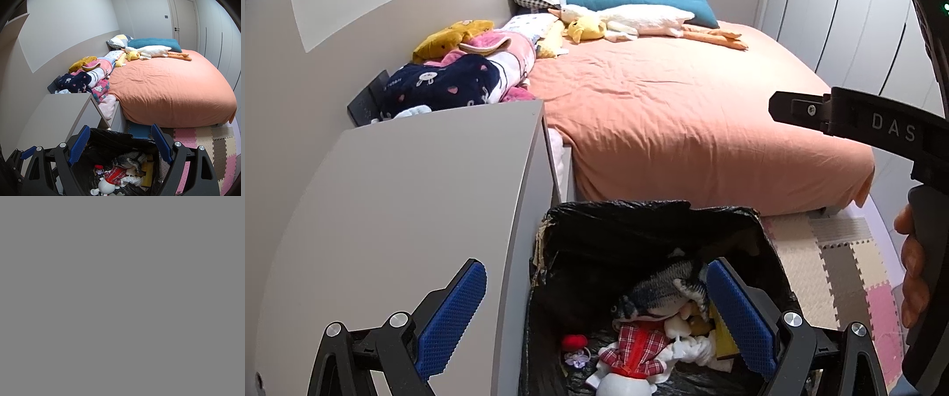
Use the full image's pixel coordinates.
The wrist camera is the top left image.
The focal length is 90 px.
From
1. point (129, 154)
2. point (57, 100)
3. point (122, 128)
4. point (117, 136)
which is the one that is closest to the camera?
point (117, 136)

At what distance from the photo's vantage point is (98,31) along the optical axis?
3.920ft

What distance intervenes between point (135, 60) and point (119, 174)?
1.333 m

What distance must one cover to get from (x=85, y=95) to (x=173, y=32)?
2894 millimetres

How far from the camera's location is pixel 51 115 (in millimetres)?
376

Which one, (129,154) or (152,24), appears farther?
(152,24)

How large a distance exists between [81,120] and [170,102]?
0.671 m

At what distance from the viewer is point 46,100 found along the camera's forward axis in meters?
0.502

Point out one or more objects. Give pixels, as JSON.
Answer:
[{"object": "door", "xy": [185, 19]}]

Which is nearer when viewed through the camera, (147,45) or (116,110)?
(116,110)

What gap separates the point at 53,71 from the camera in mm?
618

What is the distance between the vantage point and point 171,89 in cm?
73.3

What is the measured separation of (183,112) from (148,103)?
13.43 inches

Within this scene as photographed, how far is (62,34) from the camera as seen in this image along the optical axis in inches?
23.33

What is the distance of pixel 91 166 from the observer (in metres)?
0.386

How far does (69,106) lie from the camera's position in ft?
1.275

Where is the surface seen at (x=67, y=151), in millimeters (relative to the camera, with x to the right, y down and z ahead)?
(-49, 46, 65)

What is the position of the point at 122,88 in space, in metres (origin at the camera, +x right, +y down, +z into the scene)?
(0.013, -0.115, 0.847)
